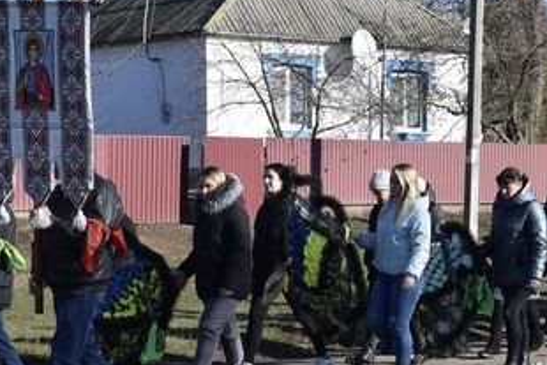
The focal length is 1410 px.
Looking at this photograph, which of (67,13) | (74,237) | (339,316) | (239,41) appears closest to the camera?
(74,237)

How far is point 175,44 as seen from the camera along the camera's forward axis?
3625cm

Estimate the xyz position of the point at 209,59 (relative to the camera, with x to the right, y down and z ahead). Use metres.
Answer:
(-1.61, -3.09, 35.35)

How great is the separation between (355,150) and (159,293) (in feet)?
65.5

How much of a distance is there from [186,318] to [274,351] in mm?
1789

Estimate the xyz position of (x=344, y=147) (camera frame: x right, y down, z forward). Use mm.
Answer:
(1567, -774, 30894)

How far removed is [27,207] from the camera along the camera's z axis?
82.4 feet

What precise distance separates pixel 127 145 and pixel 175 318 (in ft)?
40.9

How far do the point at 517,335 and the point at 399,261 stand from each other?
141cm

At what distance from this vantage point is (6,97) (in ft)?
33.9

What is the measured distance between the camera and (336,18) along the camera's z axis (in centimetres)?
3803

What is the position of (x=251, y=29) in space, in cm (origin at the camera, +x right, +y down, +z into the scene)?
(-56, -392, 3602)

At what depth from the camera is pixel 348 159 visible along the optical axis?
3099 centimetres

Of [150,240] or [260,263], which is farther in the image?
[150,240]

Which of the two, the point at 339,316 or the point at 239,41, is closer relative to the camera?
the point at 339,316

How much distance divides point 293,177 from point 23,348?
3.14m

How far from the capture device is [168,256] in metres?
23.0

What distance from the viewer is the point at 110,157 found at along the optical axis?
1060 inches

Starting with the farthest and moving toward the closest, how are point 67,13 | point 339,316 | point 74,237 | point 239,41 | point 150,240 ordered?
point 239,41 > point 150,240 > point 339,316 > point 67,13 > point 74,237

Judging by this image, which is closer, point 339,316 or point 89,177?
point 89,177

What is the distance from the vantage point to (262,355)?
13.5 metres

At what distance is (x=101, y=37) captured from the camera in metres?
39.4

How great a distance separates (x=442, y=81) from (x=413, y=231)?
95.8 ft
